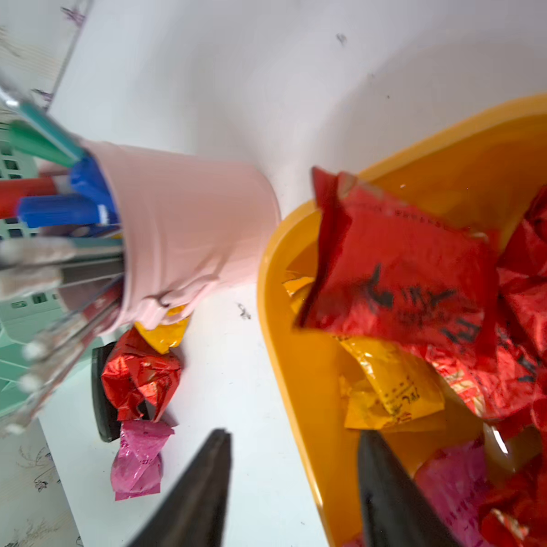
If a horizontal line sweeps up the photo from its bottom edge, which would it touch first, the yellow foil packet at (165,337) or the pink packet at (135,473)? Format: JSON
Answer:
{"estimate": "the pink packet"}
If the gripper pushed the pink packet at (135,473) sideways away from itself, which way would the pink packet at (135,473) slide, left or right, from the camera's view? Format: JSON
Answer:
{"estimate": "left"}
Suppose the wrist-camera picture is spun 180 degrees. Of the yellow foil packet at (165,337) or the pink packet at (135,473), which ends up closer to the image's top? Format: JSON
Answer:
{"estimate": "the pink packet"}
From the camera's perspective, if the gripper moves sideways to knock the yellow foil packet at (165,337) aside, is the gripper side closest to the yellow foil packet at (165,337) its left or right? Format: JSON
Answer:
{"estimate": "left"}
